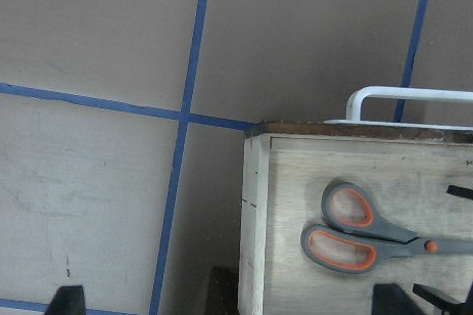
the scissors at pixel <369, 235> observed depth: 42.5 cm
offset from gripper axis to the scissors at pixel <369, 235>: right: 13.9 cm, then down: 7.2 cm
